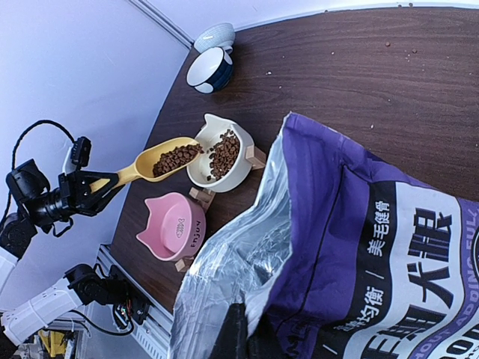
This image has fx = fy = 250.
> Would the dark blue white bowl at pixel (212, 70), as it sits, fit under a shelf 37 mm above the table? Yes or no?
No
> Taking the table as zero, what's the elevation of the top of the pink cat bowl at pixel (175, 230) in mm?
56 mm
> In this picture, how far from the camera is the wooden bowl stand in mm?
458 mm
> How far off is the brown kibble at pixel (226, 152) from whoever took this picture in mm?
439 mm
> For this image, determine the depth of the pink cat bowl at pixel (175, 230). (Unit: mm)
467 mm
